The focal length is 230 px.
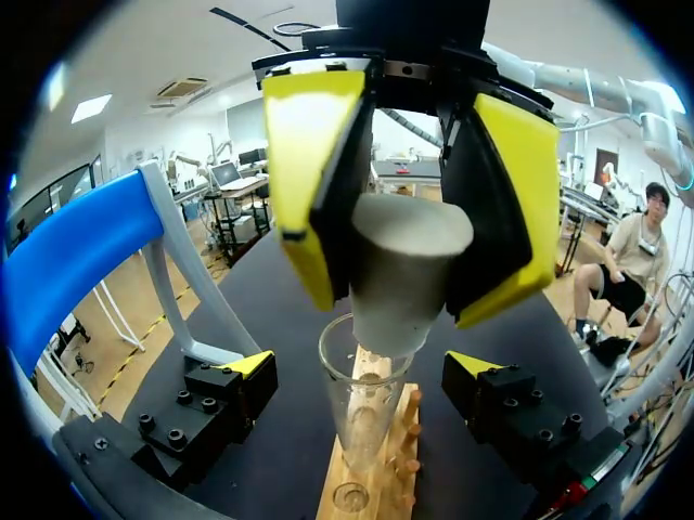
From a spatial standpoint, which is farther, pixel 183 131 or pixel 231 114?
pixel 231 114

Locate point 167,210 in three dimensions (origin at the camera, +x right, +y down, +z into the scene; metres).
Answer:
(-0.168, -0.053, 0.146)

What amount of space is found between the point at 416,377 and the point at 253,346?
19.7 cm

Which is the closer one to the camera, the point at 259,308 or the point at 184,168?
the point at 259,308

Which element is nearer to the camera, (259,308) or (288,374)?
(288,374)

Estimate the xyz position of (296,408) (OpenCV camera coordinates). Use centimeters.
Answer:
(-6.9, 15.6, 22.0)

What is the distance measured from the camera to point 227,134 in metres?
4.609

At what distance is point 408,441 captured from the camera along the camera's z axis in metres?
0.144

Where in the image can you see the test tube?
(358, 434)

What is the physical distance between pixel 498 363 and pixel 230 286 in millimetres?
494

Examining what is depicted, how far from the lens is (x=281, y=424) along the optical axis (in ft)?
0.661

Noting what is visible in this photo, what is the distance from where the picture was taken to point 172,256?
15.9 centimetres

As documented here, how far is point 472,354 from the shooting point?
0.270m

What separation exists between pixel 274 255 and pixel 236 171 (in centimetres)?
199.9

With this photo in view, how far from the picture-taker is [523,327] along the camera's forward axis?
0.297 m

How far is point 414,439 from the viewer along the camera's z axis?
14.1 centimetres

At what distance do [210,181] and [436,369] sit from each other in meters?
2.809

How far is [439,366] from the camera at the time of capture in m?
0.261

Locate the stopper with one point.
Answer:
(405, 277)
